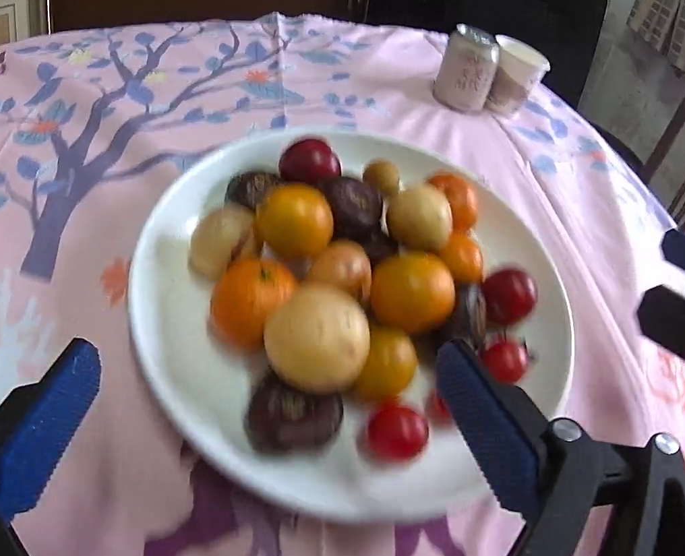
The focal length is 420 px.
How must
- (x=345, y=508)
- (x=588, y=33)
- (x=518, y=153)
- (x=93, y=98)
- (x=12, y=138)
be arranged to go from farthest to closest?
(x=588, y=33) > (x=518, y=153) > (x=93, y=98) > (x=12, y=138) > (x=345, y=508)

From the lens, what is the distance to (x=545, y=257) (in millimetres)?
260

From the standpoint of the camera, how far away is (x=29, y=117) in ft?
0.95

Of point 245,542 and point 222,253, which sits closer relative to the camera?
point 245,542

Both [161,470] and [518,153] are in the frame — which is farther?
[518,153]

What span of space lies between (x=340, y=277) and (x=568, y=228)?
265 millimetres

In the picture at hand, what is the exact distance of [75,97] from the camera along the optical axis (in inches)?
12.39

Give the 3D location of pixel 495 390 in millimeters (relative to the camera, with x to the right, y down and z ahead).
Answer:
(37, 27, 93)

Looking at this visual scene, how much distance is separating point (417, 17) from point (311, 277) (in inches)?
43.41

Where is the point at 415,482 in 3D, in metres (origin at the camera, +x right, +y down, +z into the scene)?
(0.037, 0.095, 0.176)

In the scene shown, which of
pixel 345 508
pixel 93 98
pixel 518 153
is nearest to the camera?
pixel 345 508

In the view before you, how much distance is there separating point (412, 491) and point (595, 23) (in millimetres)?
1672

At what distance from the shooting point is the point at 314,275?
0.20 metres

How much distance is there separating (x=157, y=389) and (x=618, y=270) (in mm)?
370

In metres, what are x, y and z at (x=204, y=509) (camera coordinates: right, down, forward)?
(-0.056, 0.107, 0.160)

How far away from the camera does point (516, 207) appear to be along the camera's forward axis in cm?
34.7

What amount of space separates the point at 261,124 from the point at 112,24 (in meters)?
0.86

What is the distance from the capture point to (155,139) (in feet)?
0.98

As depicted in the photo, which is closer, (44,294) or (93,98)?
(44,294)

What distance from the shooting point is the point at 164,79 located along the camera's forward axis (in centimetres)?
36.5

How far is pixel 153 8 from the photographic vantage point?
82.6 cm

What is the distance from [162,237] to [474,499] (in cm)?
20.2

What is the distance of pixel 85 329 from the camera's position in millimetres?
193
